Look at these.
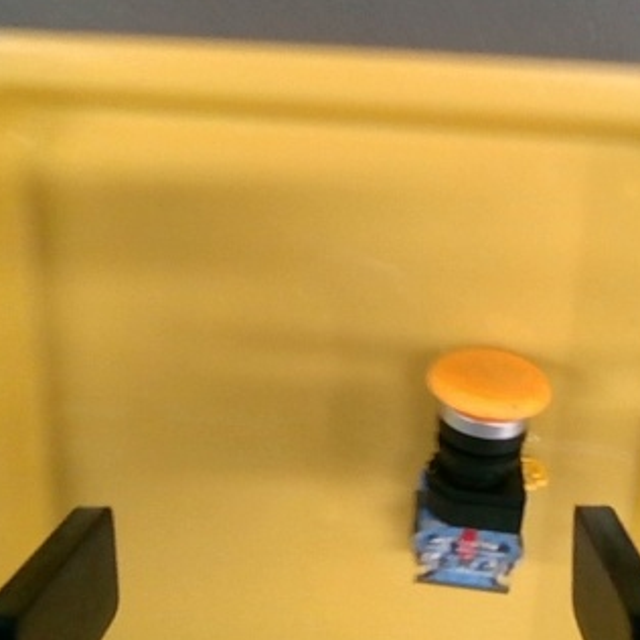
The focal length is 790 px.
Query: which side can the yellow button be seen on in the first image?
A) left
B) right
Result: B) right
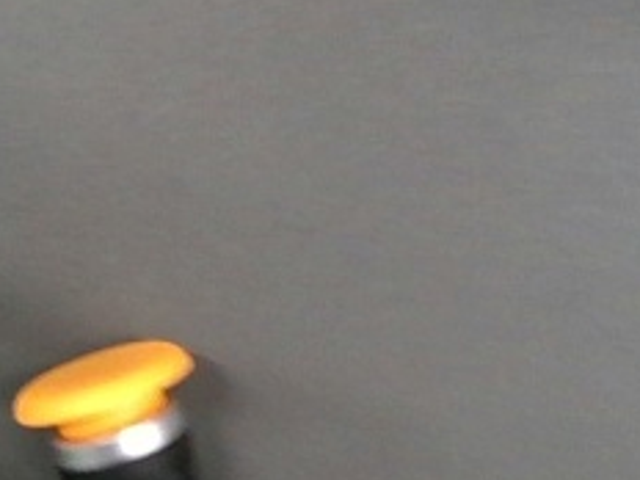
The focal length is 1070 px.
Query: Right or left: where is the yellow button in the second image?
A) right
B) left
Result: B) left
